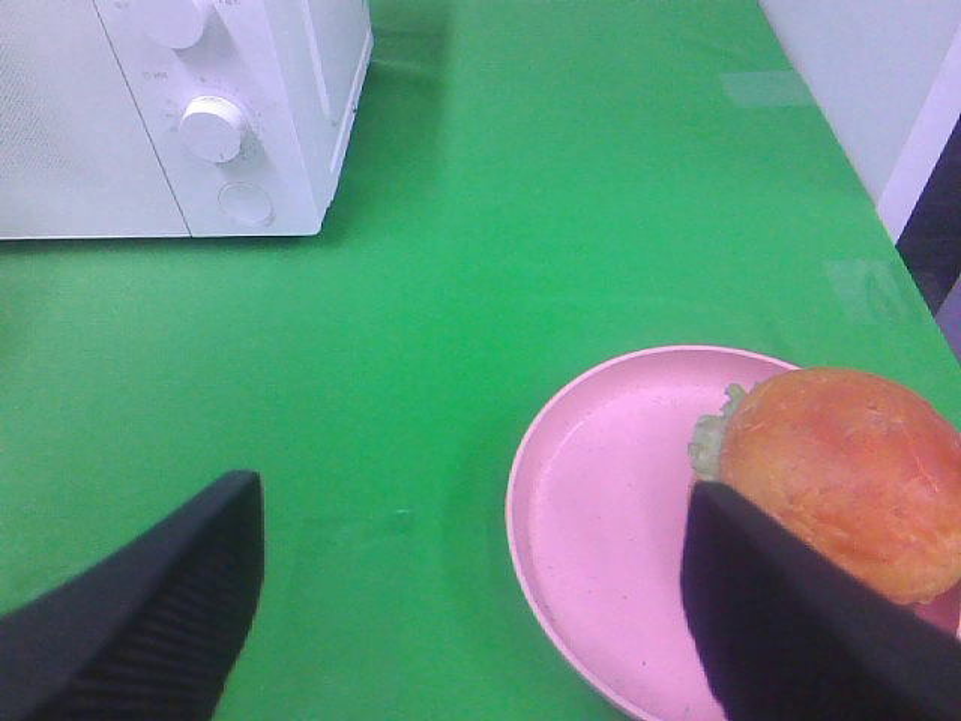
[request] how far is the round pink plate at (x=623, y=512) off the gripper centerline, left or right? Report lengths in inches. A rough figure will do.
[reply] right: 3 inches
[request] How far left or right of the fingertips is the burger? Report lengths in inches. A rough figure will do.
[reply] right: 5 inches
[request] tcp to the burger along the approach axis, how far
Report lengths in inches. A rough figure will do.
[reply] about 4 inches
[request] what's the forward distance to the round pink plate from the fingertips along the approach axis
Report lengths in inches. A rough figure will do.
[reply] about 7 inches
